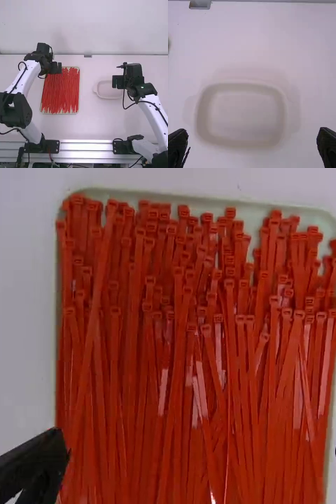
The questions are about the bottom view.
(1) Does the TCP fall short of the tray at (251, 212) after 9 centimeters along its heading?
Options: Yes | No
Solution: Yes
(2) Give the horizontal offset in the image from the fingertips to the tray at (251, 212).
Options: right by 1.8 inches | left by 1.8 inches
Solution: right by 1.8 inches
